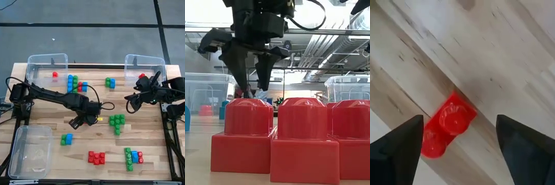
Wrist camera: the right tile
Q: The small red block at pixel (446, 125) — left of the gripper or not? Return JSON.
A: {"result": true}
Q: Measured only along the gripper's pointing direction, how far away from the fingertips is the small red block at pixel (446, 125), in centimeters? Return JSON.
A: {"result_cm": 2.6}
